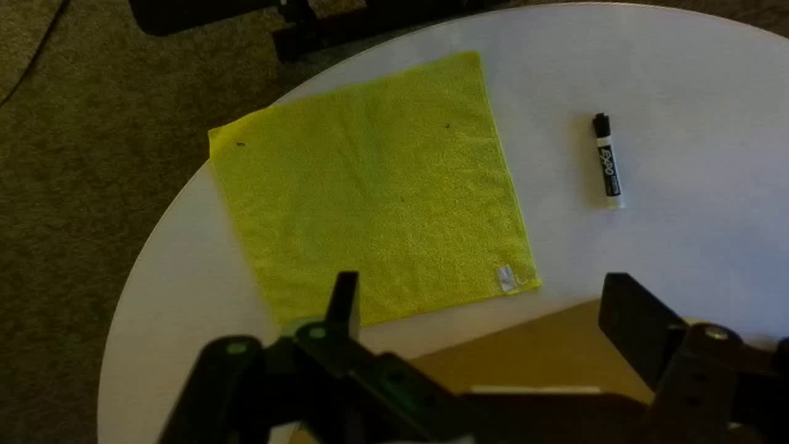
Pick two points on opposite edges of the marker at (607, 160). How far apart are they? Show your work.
Real size ≈ 12.4 cm
Endpoints: (599, 113), (617, 208)
Size in pixels = sqrt((617 - 599)^2 + (208 - 113)^2) = 97 px
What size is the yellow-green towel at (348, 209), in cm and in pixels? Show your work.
Real size ≈ 36.8 cm
Endpoints: (241, 238), (506, 168)
Size in pixels = sqrt((506 - 241)^2 + (238 - 168)^2) = 274 px
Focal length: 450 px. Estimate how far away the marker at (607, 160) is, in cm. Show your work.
Depth = focal length * real size / size in pixels = 450 * 12.4 / 97 = 57.5 cm
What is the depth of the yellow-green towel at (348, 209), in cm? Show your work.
Depth = focal length * real size / size in pixels = 450 * 36.8 / 274 = 60.4 cm
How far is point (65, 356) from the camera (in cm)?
156.1
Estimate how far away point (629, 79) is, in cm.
54.2
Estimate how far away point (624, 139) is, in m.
0.562
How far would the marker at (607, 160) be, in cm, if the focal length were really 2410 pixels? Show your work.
Depth = focal length * real size / size in pixels = 2410 * 12.4 / 97 = 308.1 cm
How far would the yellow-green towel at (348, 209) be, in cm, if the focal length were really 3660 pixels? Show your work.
Depth = focal length * real size / size in pixels = 3660 * 36.8 / 274 = 491.6 cm
